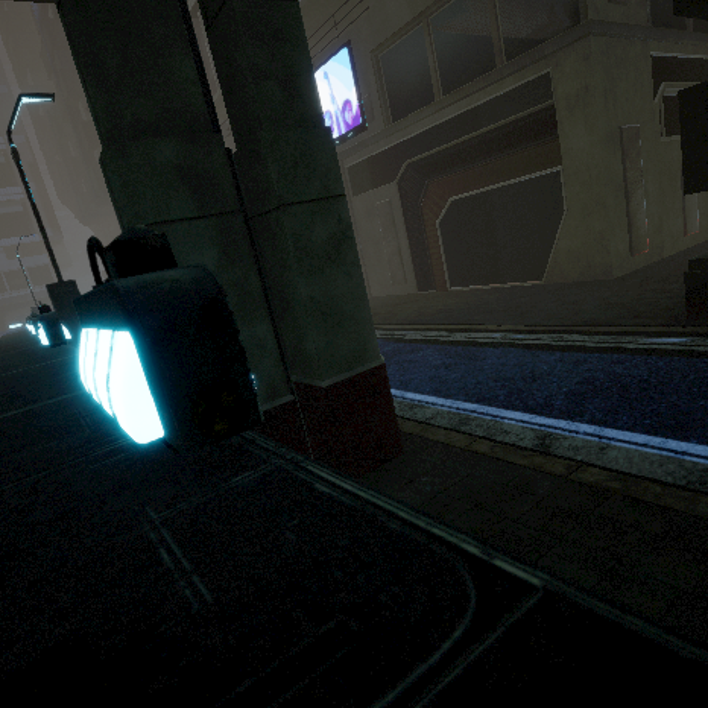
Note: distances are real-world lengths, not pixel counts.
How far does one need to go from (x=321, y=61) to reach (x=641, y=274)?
15440 mm

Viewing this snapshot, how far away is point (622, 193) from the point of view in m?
13.2

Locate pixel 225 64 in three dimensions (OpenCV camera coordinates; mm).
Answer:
(-1211, -2730, 4680)

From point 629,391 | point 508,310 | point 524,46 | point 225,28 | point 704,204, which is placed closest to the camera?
point 225,28

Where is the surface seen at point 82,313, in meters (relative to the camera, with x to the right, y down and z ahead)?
(-0.96, -0.14, 1.75)

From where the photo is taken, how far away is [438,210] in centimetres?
1762

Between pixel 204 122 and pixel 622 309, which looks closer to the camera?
pixel 204 122

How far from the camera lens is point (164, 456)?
3.84 feet

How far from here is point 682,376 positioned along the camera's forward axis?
593 cm

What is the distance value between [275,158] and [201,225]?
3.18ft

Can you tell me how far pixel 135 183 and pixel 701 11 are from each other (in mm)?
8298

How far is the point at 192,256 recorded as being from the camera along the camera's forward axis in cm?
414

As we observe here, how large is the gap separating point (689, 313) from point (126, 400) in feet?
29.8

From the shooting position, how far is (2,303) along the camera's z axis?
206 ft

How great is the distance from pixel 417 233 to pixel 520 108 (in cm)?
590

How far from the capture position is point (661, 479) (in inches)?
158

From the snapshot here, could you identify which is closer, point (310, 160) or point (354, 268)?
point (310, 160)

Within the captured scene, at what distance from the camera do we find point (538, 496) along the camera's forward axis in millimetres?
4147

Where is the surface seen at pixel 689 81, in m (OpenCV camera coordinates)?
(10.46, -8.51, 15.15)

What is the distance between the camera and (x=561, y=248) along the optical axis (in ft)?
46.5

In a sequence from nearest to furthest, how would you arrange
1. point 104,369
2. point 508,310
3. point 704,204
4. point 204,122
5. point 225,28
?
1. point 104,369
2. point 204,122
3. point 225,28
4. point 508,310
5. point 704,204

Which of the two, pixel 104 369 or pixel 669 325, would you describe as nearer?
pixel 104 369

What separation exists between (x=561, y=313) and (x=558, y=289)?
3.36m
